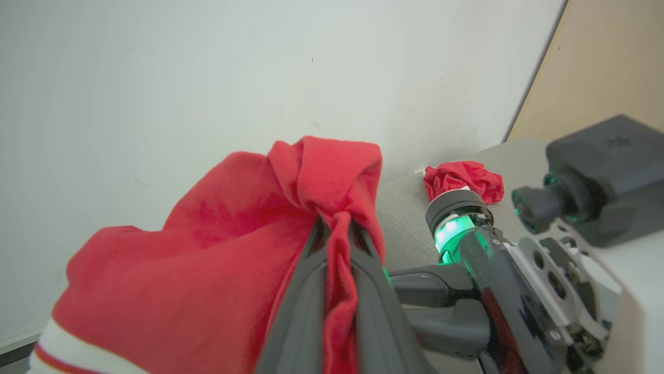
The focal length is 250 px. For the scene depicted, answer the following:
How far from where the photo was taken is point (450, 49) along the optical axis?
2.870 ft

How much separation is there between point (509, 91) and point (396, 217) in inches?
48.90

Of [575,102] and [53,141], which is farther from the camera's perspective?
[575,102]

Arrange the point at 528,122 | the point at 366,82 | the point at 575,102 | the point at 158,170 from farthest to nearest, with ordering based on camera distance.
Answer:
the point at 528,122 → the point at 575,102 → the point at 366,82 → the point at 158,170

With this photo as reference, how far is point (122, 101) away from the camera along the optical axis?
440 mm

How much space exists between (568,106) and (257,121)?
4.603 ft

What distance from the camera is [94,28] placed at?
374mm

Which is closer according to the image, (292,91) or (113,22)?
(113,22)

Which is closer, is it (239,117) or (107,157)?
(107,157)

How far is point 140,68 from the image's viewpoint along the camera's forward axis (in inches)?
17.06

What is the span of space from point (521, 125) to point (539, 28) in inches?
18.10

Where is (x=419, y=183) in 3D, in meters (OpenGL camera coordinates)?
(0.228, 0.038, -0.666)

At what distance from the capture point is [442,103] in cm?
100.8

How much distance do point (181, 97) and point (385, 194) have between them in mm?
494

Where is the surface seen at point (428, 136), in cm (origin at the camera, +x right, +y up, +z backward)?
(40.8, 26.3, -107.1)

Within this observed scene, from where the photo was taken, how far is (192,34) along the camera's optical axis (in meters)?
0.45

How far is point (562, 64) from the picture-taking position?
1.11 m

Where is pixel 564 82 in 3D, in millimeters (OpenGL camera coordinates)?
(1078, 540, -1125)

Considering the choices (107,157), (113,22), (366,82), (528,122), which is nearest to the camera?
(113,22)

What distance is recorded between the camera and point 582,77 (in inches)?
40.88

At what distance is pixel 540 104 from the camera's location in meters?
1.23

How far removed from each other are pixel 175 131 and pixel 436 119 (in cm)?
94.0

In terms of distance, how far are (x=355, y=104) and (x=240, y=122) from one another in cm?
34.5
